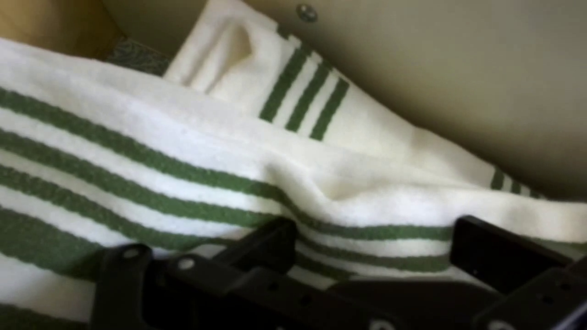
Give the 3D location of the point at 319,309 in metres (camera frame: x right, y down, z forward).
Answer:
(0.006, 0.033, 0.078)

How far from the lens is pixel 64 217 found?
114mm

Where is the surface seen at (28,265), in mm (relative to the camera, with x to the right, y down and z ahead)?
(-88, 33, 111)

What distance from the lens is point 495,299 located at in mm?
76

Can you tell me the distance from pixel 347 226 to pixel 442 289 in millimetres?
45

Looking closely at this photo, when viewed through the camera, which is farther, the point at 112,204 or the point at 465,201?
the point at 465,201

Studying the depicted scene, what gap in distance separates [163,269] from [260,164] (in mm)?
51

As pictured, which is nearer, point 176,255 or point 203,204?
point 176,255

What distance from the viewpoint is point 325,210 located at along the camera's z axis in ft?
0.426

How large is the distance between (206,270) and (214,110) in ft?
0.202

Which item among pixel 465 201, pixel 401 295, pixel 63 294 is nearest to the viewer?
pixel 401 295

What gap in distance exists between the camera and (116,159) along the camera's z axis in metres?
0.118

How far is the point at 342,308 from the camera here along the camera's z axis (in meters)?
0.075

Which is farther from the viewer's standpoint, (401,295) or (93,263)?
(93,263)

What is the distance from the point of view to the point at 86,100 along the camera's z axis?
12.0cm

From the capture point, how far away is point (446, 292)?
0.091 m

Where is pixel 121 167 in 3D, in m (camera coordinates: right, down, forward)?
(-0.061, 0.000, 0.118)

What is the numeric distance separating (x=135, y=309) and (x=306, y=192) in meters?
0.070

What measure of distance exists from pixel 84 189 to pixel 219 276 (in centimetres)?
6.1

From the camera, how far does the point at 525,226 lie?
147mm

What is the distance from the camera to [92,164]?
0.386 ft

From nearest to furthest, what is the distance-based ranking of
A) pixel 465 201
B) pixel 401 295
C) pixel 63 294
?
pixel 401 295 < pixel 63 294 < pixel 465 201

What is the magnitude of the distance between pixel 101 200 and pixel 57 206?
14 millimetres
